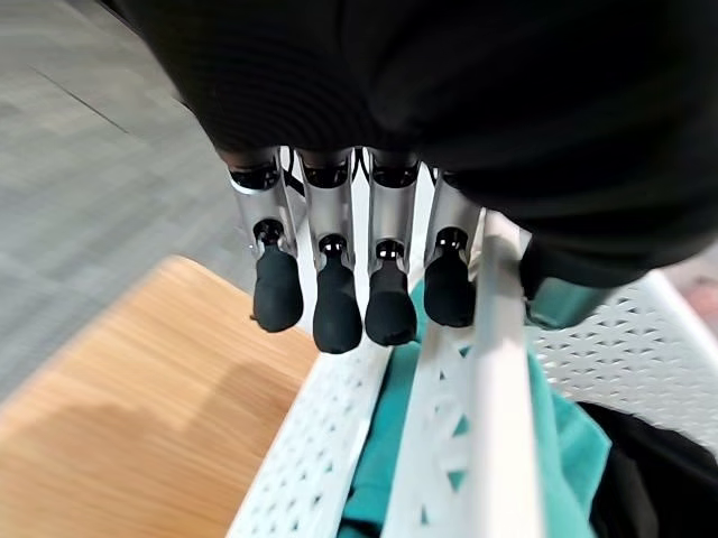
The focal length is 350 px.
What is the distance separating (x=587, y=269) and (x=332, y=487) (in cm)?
9.1

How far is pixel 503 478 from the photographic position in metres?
0.056

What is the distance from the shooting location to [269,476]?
17.9cm

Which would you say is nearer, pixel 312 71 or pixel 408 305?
pixel 312 71

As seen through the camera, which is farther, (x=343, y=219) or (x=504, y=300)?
(x=343, y=219)

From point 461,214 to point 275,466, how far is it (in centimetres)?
15.8

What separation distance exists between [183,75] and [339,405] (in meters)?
0.119

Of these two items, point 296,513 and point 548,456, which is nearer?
point 548,456

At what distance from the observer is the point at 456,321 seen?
0.099 meters

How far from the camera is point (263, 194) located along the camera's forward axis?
11.0 cm

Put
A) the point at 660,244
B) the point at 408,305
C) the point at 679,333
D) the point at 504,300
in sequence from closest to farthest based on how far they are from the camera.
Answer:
the point at 660,244, the point at 504,300, the point at 408,305, the point at 679,333

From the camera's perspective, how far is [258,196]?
110mm

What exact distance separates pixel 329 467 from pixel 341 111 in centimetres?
10.6

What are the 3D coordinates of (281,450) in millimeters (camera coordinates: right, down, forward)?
(-47, 88, 193)

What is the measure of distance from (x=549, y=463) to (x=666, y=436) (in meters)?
0.245

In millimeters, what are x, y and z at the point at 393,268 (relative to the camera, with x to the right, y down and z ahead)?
(9, -7, 124)

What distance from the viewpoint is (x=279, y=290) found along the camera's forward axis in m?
0.112

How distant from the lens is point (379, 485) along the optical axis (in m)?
0.097

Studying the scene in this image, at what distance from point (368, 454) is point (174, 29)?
0.352 ft

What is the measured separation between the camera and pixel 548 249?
7.2cm

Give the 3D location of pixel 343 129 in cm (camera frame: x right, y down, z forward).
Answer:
(-0.4, -3.0, 6.6)

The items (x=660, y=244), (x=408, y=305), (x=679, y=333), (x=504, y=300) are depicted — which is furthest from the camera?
(x=679, y=333)

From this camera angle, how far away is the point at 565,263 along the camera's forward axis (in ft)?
0.232
